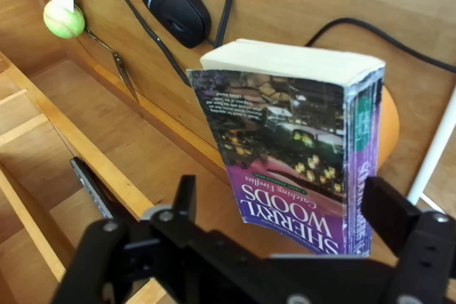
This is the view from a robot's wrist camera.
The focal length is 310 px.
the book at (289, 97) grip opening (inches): 4
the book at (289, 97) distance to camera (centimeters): 17
